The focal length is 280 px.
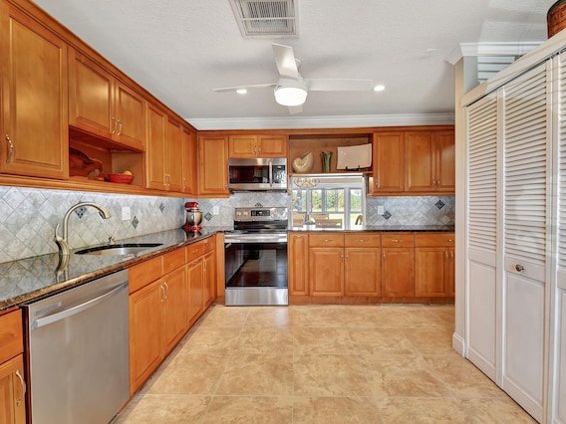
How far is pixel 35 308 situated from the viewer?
1084 mm

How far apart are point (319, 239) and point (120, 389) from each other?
2.40 m

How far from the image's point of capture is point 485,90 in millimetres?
1897

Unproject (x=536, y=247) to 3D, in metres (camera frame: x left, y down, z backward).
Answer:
(-1.40, 0.20, -1.52)

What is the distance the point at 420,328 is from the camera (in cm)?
277

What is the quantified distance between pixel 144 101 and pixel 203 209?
1847 millimetres

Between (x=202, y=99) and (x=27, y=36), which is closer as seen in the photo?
(x=27, y=36)

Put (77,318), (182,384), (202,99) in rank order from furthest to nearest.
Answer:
(202,99), (182,384), (77,318)

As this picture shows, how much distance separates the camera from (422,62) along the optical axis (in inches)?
92.2

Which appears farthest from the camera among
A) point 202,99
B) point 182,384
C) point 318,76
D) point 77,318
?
point 202,99

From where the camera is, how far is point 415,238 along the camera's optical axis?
11.1 feet

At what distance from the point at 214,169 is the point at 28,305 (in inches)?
112

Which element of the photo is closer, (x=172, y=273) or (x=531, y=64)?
(x=531, y=64)

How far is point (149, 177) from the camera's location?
2540mm

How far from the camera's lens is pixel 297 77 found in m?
2.05

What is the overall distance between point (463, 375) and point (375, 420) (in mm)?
866

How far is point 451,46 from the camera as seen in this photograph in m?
2.10

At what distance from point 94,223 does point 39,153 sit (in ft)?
3.29

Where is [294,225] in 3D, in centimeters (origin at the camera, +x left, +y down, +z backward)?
(-17, 19, -405)

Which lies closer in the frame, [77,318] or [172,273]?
[77,318]

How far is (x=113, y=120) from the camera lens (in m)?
2.04

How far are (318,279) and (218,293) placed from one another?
1256mm

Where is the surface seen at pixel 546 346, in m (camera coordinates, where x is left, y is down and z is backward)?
(-1.40, 0.72, -1.46)
